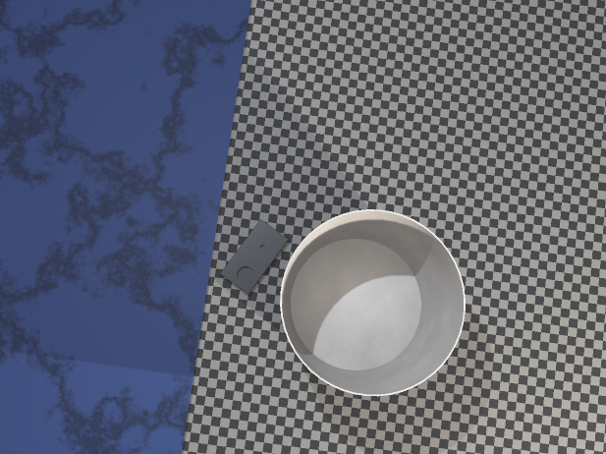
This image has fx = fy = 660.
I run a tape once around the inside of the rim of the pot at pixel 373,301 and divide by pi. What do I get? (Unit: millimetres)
156

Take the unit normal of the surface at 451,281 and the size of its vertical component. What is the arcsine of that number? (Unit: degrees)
1

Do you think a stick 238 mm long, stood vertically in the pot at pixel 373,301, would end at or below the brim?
no

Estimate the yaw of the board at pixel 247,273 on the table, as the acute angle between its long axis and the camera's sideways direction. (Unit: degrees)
54

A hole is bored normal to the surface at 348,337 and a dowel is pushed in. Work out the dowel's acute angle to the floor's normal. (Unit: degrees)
0

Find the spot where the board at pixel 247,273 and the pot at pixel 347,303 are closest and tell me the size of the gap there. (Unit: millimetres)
25

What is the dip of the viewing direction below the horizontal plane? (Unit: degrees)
82

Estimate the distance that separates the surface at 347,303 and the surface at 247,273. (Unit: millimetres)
109

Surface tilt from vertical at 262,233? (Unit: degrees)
90

